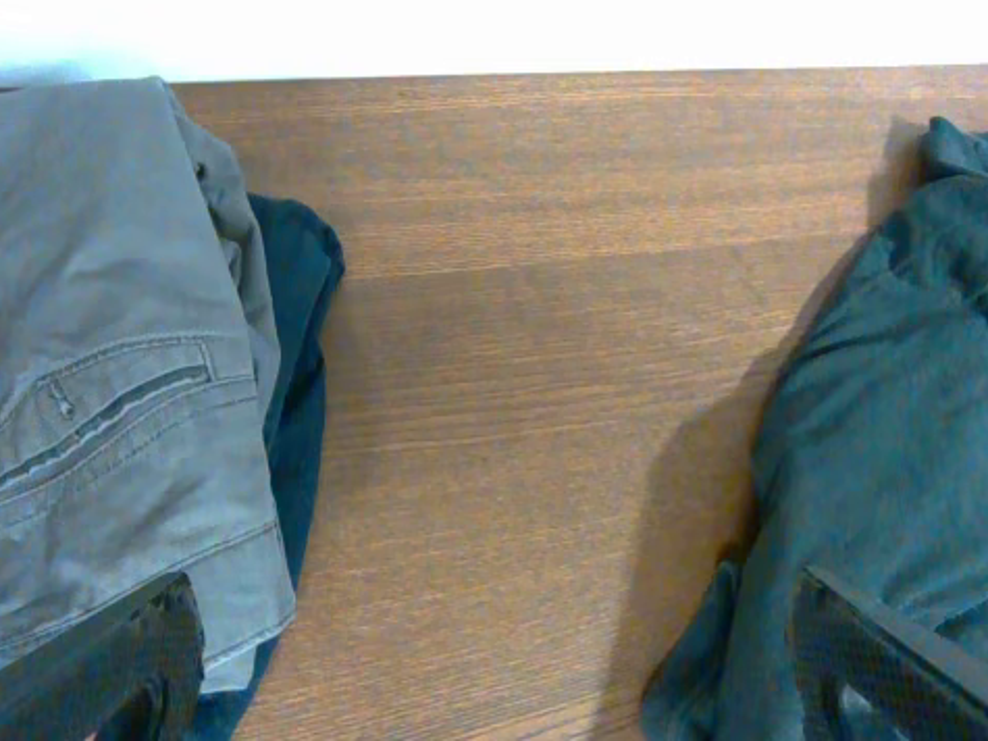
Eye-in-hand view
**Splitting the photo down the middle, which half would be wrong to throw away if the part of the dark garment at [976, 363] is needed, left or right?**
right

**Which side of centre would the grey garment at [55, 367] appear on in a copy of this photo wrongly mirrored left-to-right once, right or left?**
right

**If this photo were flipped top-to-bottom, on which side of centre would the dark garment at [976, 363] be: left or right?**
right

